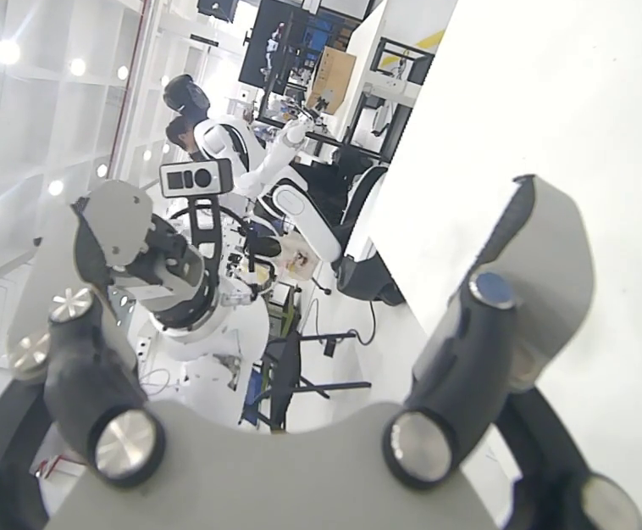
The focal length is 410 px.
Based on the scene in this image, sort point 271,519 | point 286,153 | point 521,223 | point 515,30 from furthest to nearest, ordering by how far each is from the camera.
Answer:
point 286,153 > point 515,30 > point 521,223 > point 271,519

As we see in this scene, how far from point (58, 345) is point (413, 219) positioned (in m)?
0.50

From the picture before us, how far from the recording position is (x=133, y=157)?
17.386 ft

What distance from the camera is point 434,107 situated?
54.6cm

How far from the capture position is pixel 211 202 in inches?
12.98

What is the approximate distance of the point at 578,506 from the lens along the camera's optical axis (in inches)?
2.99

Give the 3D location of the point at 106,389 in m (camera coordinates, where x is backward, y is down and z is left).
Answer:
(-0.071, 0.021, 0.038)

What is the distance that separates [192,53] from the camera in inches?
189.28

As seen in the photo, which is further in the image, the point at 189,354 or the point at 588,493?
the point at 189,354

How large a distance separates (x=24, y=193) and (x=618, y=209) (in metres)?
5.19

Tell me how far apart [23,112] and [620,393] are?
4950 mm

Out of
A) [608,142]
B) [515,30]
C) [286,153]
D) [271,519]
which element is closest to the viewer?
[271,519]

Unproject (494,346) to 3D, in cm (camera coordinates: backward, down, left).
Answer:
(-7.8, 1.3, -3.2)

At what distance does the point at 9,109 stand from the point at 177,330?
456.9 cm

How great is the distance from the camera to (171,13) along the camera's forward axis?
4680 millimetres

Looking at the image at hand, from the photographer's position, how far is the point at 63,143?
4250 mm

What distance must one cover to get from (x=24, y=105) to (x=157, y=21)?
2.23 metres

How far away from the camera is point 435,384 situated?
0.08 metres

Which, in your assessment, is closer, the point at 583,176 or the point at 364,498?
the point at 364,498

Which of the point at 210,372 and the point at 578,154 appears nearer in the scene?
the point at 578,154

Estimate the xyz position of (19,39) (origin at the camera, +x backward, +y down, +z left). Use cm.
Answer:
(-315.8, -222.4, 299.5)

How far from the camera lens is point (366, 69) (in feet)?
4.46
